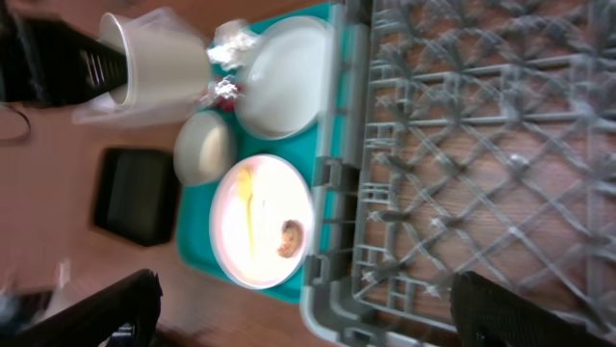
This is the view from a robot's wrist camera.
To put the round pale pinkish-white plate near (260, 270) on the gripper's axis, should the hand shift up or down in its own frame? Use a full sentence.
To aim directly at the round pale pinkish-white plate near (260, 270), the end effector must shift, in its own frame, down.

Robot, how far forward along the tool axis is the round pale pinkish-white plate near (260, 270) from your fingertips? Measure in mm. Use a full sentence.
The round pale pinkish-white plate near (260, 270) lies ahead of the gripper tips, along the gripper axis, by 277 mm.

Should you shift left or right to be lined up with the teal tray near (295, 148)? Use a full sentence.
Horizontally, the teal tray near (295, 148) is offset from the gripper to the left.

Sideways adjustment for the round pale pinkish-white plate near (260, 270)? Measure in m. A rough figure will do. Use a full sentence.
Measured left/right from the fingertips, the round pale pinkish-white plate near (260, 270) sits 0.07 m left.

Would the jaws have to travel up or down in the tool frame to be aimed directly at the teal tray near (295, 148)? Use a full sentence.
In the tool frame, the vertical direction toward the teal tray near (295, 148) is down.

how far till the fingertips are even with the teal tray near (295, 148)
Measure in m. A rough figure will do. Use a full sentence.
Moving straight along its axis, the tool tip reaches the level of the teal tray near (295, 148) after 0.35 m.

